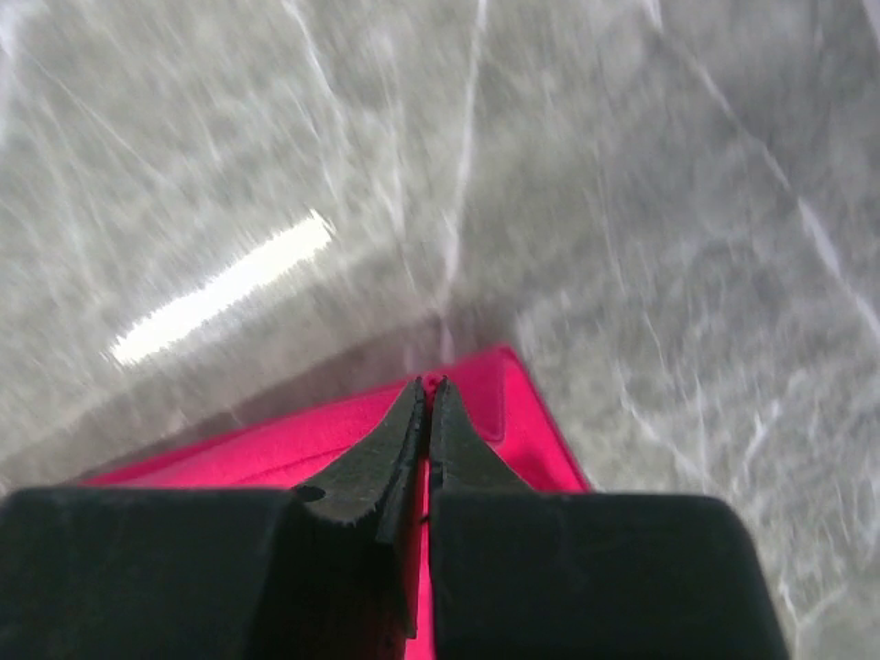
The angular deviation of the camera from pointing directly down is 17 degrees.
